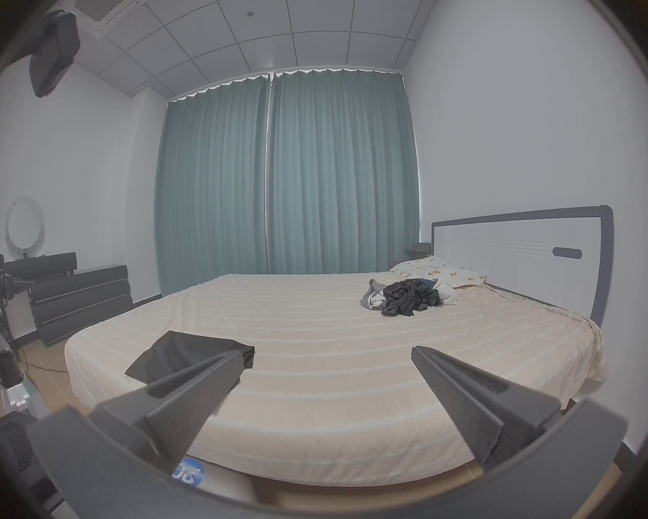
Operator: For this image, is the surface at 416,336 less than 38 centimeters away from the camera? (yes/no)
Robot: no
Operator: depth check: the surface at 444,250 vs the surface at 342,141, which is farther
Robot: The surface at 342,141.
Operator: the depth at the surface at 437,148? I need it in cm.
Robot: About 140 centimeters.
